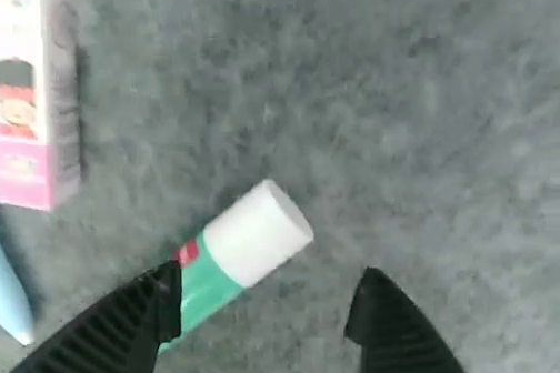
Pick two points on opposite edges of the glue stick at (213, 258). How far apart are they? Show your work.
True size ≈ 1.9 cm
Edges: (196, 236), (239, 293)
Apparent size = √((239 - 196)² + (293 - 236)²) = 71 px
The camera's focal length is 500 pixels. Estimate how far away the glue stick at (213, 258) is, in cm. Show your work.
Depth = focal length · true size / apparent size = 500 · 1.9 / 71 = 13.4 cm
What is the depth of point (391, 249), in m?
0.143
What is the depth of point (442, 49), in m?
0.121
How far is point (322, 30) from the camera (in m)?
0.121
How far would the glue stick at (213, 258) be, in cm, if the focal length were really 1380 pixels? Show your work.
Depth = focal length · true size / apparent size = 1380 · 1.9 / 71 = 36.9 cm
